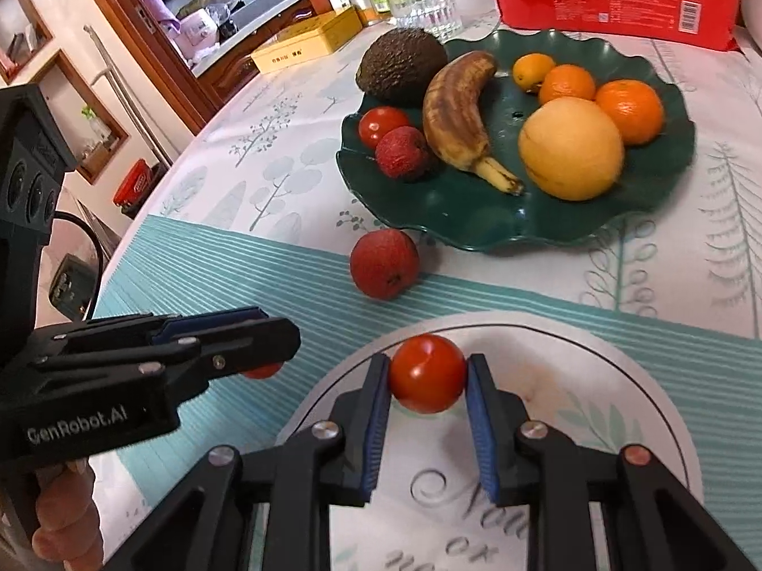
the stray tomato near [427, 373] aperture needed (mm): 25
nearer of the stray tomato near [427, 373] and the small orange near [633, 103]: stray tomato
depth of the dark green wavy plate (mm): 191
